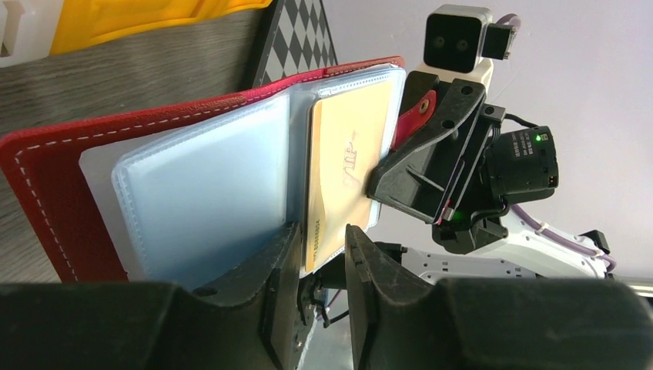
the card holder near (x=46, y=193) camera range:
8 cm
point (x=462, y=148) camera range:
23 cm
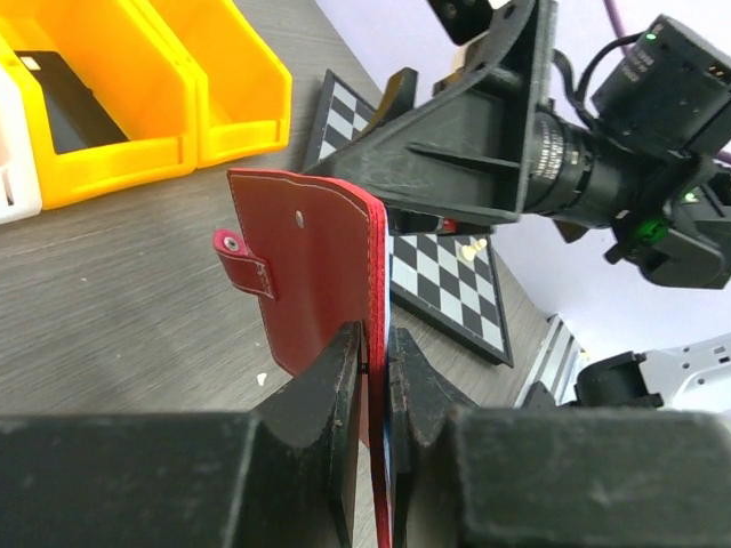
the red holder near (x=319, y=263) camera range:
16 cm
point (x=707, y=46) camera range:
23 cm
